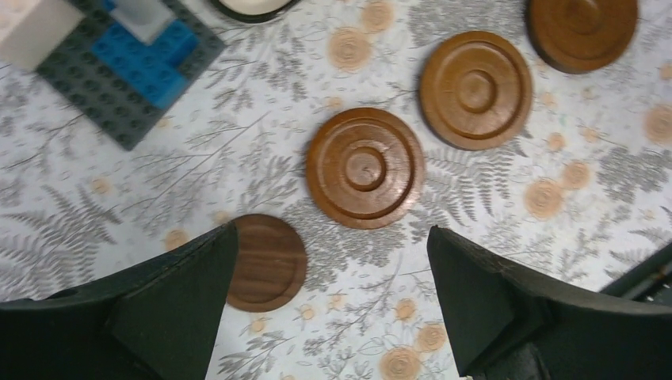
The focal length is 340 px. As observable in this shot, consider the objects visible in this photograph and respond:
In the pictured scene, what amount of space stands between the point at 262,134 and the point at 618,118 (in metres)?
0.352

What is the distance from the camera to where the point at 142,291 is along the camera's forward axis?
0.076m

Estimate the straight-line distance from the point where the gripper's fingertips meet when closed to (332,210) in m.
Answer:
0.156

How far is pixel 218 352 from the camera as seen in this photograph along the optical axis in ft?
1.022

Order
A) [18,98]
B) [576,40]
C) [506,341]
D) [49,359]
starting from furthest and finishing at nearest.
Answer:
[576,40]
[18,98]
[506,341]
[49,359]

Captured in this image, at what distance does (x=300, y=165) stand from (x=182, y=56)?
0.439 ft

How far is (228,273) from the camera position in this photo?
13.9 cm

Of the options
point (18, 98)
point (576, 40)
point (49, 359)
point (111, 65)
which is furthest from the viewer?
point (576, 40)

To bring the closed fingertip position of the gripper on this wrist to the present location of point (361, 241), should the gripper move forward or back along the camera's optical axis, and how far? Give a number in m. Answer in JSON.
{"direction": "forward", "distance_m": 0.170}

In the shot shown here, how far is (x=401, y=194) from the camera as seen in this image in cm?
31.3

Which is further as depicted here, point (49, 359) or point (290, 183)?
point (290, 183)

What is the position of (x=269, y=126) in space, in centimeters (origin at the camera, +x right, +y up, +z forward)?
(-6.1, 6.1, 30.8)

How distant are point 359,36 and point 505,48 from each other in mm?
136

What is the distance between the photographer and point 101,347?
0.203 ft

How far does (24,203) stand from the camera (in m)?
0.291

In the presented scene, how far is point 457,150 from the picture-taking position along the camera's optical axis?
1.065 ft

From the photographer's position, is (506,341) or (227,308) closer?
(506,341)

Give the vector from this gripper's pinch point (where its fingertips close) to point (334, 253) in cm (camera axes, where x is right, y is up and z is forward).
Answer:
(0.0, -3.7, 16.8)

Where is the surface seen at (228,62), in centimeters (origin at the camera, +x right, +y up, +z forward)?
(-9.7, 11.7, 30.2)

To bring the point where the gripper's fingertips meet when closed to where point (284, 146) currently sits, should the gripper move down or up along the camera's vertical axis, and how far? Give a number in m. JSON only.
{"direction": "up", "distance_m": 0.062}

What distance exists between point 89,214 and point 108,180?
3.5 centimetres

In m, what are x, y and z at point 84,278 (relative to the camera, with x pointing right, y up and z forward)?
(-0.224, -0.075, 0.298)

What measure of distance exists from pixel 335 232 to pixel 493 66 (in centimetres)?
21.4

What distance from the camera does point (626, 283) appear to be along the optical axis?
0.347 metres

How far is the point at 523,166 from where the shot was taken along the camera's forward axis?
0.331 m

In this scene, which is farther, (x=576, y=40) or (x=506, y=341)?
(x=576, y=40)

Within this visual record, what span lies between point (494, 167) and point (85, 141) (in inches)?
14.72
